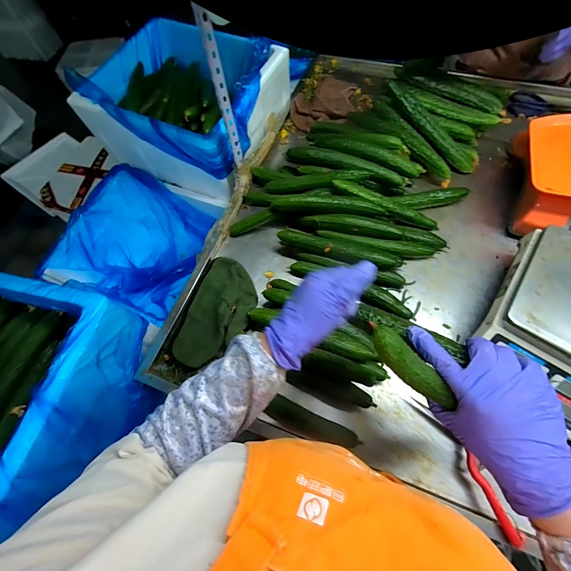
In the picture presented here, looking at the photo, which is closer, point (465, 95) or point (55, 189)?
point (465, 95)

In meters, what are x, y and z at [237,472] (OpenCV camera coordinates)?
(-0.037, 0.145, 0.221)

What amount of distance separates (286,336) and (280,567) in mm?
173

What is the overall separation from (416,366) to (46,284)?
23.41 inches

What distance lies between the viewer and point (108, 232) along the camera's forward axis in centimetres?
88.7

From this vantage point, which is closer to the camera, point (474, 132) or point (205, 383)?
point (205, 383)

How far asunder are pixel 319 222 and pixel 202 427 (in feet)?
1.51

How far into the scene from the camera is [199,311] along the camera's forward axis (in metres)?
0.58

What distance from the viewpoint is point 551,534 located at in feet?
0.77

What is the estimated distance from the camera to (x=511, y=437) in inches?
10.11

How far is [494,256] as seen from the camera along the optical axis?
2.019 feet

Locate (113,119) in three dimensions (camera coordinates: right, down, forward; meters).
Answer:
(-0.408, -0.395, 0.680)

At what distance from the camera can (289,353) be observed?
0.984 feet

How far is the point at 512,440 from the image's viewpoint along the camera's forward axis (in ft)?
0.84

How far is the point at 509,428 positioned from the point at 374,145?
0.56 m

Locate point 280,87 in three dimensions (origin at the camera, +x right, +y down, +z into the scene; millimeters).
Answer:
(-13, -534, 773)

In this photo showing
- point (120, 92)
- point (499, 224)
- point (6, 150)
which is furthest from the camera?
point (6, 150)

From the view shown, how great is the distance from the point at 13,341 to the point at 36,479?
0.909 feet

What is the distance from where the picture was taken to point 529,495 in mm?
246

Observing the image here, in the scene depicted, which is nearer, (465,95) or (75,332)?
(75,332)

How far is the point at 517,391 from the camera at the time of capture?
0.27 metres

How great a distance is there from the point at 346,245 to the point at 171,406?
41.9cm

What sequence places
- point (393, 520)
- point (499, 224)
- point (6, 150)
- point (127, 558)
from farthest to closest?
point (6, 150) > point (499, 224) > point (393, 520) > point (127, 558)
